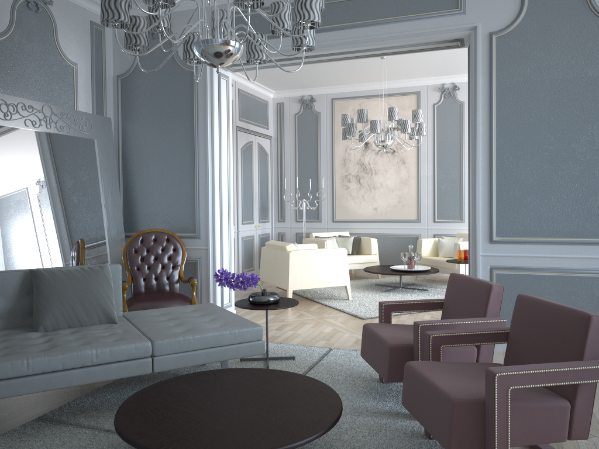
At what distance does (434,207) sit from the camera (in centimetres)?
724

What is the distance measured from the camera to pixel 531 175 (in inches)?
137

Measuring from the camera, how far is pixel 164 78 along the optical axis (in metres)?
4.44

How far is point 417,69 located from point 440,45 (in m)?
3.00

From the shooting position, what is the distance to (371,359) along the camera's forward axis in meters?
2.68

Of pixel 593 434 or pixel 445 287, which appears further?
pixel 445 287

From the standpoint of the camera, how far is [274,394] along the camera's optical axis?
215 centimetres

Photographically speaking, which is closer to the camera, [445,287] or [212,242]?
[212,242]

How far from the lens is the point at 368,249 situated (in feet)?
22.8

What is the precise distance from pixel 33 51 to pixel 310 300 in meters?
3.39

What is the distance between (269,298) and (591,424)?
5.96 feet

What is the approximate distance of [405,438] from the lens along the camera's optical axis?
2237 mm

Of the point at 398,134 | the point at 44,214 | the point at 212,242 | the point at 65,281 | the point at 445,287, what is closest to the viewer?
the point at 65,281

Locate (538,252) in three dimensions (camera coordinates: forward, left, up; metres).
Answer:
(3.47, -1.60, -0.25)

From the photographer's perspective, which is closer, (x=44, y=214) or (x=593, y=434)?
(x=593, y=434)

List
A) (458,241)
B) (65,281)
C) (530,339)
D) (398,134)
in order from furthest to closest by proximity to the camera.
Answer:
1. (398,134)
2. (458,241)
3. (65,281)
4. (530,339)

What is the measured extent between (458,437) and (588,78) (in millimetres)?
2640

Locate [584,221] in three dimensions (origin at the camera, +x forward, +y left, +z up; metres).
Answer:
(3.37, -1.85, -0.04)

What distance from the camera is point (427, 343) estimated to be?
222 centimetres

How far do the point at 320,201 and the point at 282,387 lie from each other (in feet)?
18.6

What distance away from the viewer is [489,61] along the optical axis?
3547 mm

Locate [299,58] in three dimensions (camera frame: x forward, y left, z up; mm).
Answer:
(4113, -2, 1243)

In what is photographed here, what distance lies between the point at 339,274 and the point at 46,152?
9.75 ft
